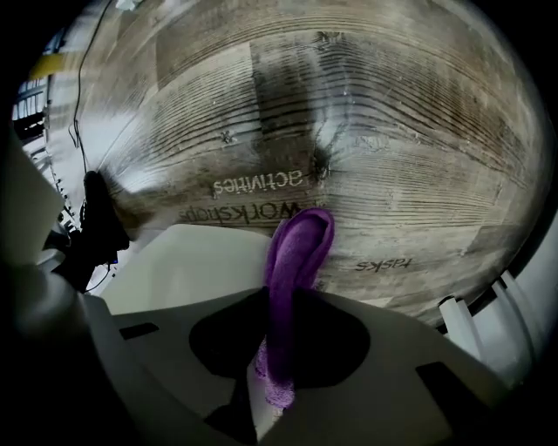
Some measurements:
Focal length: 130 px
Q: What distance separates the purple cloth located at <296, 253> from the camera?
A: Approximately 10.3 cm.
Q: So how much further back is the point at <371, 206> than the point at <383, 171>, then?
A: About 2.2 cm further away.
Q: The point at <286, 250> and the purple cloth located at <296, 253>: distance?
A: It comes to 0.9 cm.
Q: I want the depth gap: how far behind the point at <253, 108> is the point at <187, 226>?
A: By about 9.3 cm.
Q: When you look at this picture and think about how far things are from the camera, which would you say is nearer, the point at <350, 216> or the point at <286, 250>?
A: The point at <286, 250>, it seems.
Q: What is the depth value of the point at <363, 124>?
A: Roughly 8.4 cm from the viewpoint.
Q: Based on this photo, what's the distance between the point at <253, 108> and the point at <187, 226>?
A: It comes to 18.8 cm.
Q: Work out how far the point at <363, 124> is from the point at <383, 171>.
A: Around 4.7 cm, point to point.
